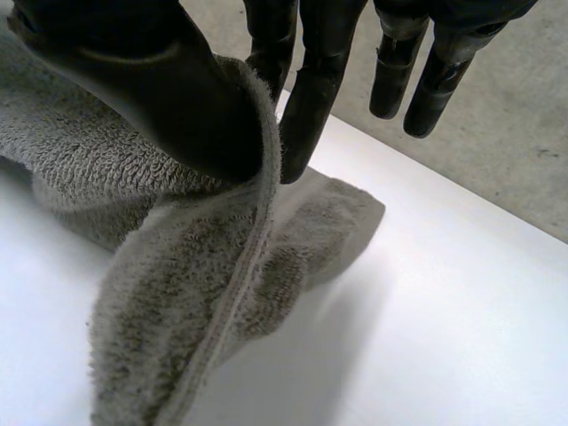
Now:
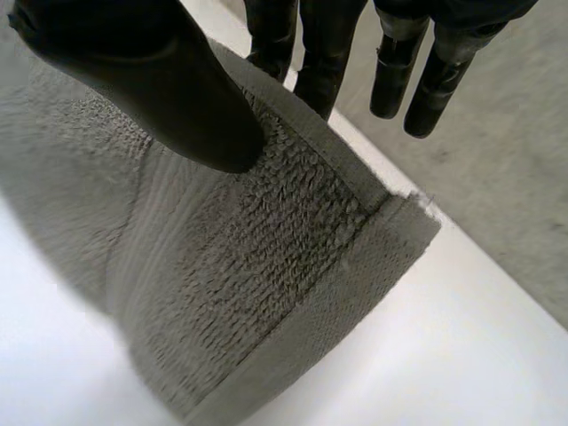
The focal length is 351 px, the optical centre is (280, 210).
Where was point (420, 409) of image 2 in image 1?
[507, 355]
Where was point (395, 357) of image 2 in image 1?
[461, 310]
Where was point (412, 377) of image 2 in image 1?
[485, 326]
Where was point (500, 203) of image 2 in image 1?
[484, 144]
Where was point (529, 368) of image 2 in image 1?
out of view
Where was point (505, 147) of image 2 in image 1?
[475, 89]
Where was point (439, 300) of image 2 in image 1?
[468, 247]
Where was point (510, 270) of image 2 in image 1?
[509, 206]
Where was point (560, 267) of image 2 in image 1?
[554, 190]
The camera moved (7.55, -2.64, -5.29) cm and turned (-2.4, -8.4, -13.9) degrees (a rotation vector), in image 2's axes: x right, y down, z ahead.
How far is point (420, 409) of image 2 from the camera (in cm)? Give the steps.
In image 1: (507, 355)
Lens distortion: small
Corrected for the turn = (507, 355) rotated by (2.4, 8.4, 13.9) degrees = (536, 413)
Parallax in x = 536 - 420 = 116 px
Pixels from centre = 536 - 280 = 256 px
Depth = (focal length * move right - pixels from centre * move ahead) / parallax = (351 * 7.55 - 256 * (-5.29)) / 116 = (2650.05 - (-1354.24)) / 116 = 4004.29 / 116 = 34.5 cm
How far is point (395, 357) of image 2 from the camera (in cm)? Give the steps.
In image 1: (461, 310)
Lens distortion: small
Corrected for the turn = (461, 310) rotated by (2.4, 8.4, 13.9) degrees = (497, 352)
Parallax in x = 497 - 395 = 102 px
Pixels from centre = 497 - 280 = 217 px
Depth = (focal length * move right - pixels from centre * move ahead) / parallax = (351 * 7.55 - 217 * (-5.29)) / 102 = (2650.05 - (-1147.93)) / 102 = 3797.98 / 102 = 37.2 cm
